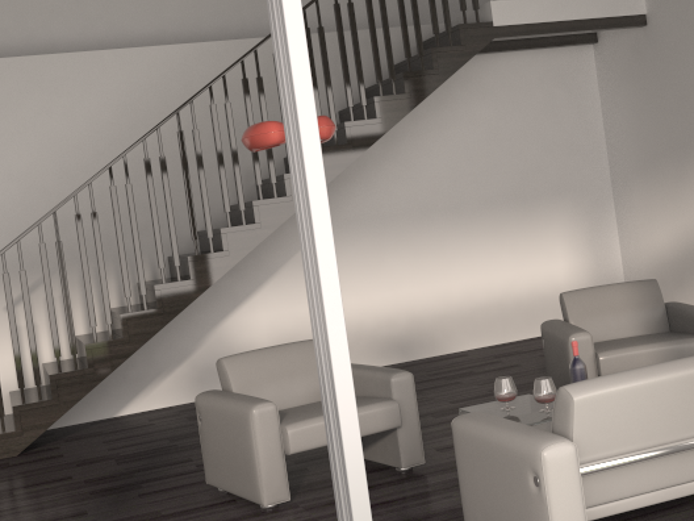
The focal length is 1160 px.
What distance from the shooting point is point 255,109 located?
33.1 ft

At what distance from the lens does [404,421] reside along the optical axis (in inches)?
243

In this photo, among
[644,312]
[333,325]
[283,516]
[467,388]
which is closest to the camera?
[333,325]

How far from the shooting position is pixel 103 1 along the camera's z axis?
1069 centimetres

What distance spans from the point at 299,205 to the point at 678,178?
7339 mm

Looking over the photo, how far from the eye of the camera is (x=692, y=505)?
4852 millimetres

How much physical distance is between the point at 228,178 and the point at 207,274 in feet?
4.35

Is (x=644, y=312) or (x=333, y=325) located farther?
(x=644, y=312)

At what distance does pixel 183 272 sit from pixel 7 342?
155 cm

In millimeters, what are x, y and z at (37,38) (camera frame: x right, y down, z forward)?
(-2753, -1980, 10529)

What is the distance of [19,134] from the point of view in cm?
952

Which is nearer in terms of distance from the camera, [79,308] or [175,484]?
[175,484]

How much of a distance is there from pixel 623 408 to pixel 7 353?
257 inches

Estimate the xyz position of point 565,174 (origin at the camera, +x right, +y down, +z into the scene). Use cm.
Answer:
(208, -82, 1096)

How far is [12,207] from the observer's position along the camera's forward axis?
9.51 metres

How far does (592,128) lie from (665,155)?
1080 millimetres

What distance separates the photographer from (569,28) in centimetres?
988

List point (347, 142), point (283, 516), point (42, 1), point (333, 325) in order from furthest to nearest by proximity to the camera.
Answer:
1. point (42, 1)
2. point (347, 142)
3. point (283, 516)
4. point (333, 325)

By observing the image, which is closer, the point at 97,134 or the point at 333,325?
the point at 333,325

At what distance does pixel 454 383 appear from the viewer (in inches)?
351

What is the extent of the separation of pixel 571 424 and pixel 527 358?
5613 millimetres

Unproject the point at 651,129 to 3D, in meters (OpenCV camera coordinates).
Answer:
(2.74, -1.18, 10.30)

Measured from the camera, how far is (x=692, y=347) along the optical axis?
21.9 ft
